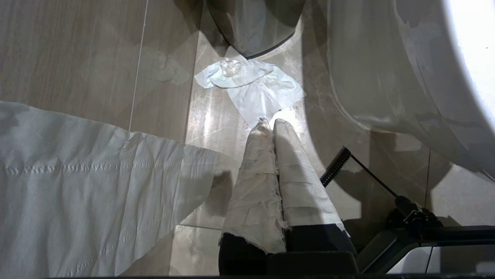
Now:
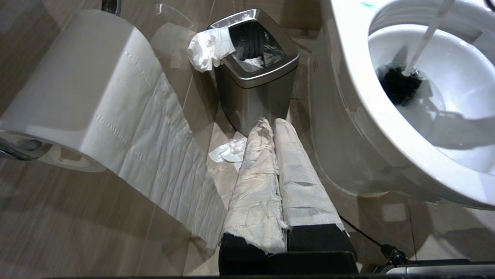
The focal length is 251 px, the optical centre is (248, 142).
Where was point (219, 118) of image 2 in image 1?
[205, 24]
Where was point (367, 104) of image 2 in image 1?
[464, 51]
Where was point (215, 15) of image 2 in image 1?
out of view
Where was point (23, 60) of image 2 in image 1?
out of view
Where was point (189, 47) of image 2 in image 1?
out of view
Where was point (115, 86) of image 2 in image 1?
out of view
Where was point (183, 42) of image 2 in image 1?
out of view
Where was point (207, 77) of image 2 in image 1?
out of view
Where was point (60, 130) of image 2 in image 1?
out of view
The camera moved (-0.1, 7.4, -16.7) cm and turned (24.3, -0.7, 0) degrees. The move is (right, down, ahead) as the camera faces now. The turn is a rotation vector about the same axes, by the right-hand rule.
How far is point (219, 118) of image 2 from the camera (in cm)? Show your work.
Same point in image 1: (205, 24)
Lens distortion: small
Corrected for the turn = (205, 24) rotated by (-24.3, 0.7, 0) degrees = (212, 138)
Parallax in y = 138 - 118 = 20 px
Pixels from centre = 138 - 142 = -4 px
Depth = (focal length * move down - pixels from centre * move ahead) / parallax = (251 * 7.4 - (-4) * (-16.7)) / 20 = (1857.4 - 66.8) / 20 = 1790.6 / 20 = 89.5 cm
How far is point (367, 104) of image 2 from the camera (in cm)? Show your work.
Same point in image 1: (464, 51)
Lens distortion: small
Corrected for the turn = (464, 51) rotated by (-24.3, 0.7, 0) degrees = (457, 161)
Parallax in x = 457 - 367 = 90 px
Pixels from centre = 457 - 248 = 209 px
Depth = (focal length * move right - pixels from centre * move ahead) / parallax = (251 * (-0.1) - 209 * (-16.7)) / 90 = (-25.1 - (-3490.3)) / 90 = 3465.2 / 90 = 38.5 cm
